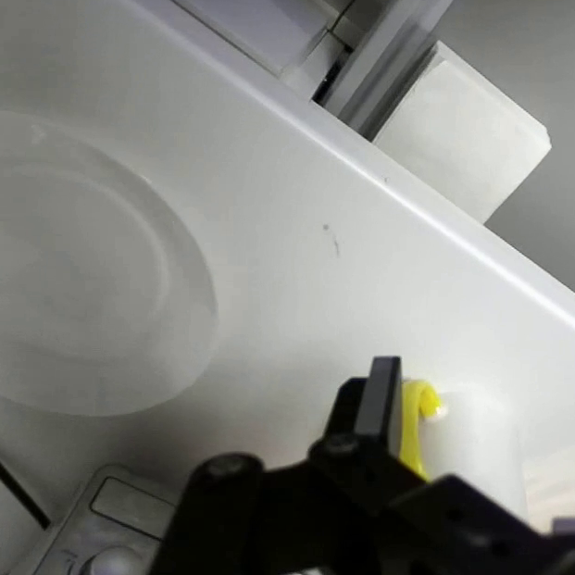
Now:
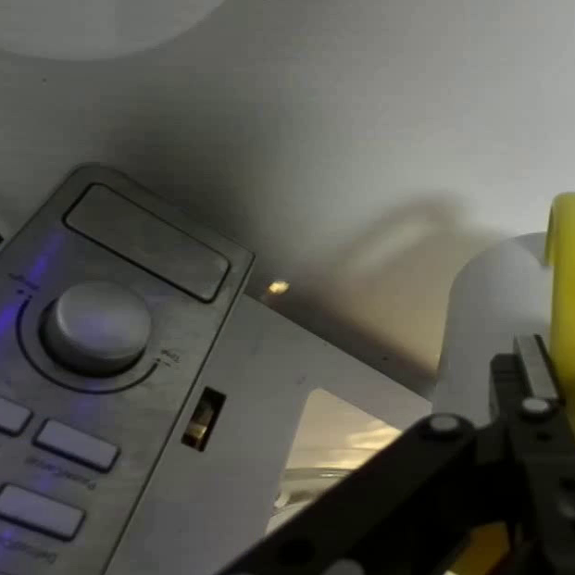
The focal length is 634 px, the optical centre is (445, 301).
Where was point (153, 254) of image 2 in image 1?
[143, 519]
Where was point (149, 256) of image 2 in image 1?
[141, 521]
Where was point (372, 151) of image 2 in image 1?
[278, 441]
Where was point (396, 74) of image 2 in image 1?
[288, 405]
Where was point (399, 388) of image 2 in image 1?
out of view
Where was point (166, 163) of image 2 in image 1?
[150, 454]
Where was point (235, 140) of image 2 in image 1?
[195, 440]
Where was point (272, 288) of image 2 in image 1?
hidden
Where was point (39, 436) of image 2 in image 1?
out of view
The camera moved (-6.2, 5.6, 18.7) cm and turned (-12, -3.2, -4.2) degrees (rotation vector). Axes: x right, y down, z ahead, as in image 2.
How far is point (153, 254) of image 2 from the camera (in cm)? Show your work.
In image 1: (143, 519)
Lens distortion: small
Without the rotation = (143, 519) rotated by (12, 3.2, 4.2) degrees = (188, 356)
Disparity in y = 356 - 254 = 102 px
Pixels from centre = 356 - 301 = 55 px
Depth = (focal length × move down - pixels from centre × move ahead) / disparity = (634 × 5.6 - 55 × 18.7) / 102 = (3550.4 - 1028.5) / 102 = 2521.9 / 102 = 24.7 cm
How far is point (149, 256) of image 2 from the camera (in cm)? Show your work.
In image 1: (141, 521)
Lens distortion: small
Without the rotation = (141, 521) rotated by (12, 3.2, 4.2) degrees = (186, 357)
Disparity in y = 357 - 256 = 101 px
Pixels from centre = 357 - 301 = 56 px
Depth = (focal length × move down - pixels from centre × move ahead) / disparity = (634 × 5.6 - 56 × 18.7) / 101 = (3550.4 - 1047.2) / 101 = 2503.2 / 101 = 24.8 cm
